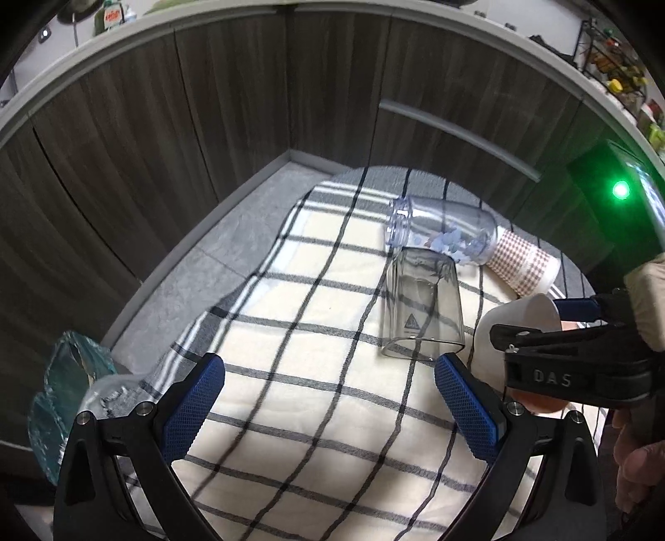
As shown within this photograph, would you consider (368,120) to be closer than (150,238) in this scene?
No

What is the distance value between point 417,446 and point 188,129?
844 mm

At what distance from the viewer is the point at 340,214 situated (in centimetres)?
31.5

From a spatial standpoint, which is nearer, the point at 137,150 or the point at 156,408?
the point at 156,408

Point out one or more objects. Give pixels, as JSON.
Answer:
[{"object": "teal plastic bag", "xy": [62, 399]}]

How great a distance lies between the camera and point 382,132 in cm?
78.8

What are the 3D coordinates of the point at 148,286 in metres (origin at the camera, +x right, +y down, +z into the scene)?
(-0.616, 0.018, 0.713)

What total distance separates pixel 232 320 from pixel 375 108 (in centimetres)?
83.3

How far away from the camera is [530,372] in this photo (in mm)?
90

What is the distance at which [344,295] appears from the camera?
0.26 m

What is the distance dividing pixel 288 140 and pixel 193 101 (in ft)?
1.85

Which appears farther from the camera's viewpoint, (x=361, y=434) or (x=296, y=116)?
(x=296, y=116)

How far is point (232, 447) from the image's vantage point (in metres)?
0.17

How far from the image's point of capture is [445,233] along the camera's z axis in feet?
0.77

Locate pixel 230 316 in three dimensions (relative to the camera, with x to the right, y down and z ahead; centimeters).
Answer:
(-9.8, 3.4, 23.9)

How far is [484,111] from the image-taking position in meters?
0.53

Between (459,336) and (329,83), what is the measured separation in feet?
3.02

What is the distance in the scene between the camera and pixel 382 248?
11.44 inches
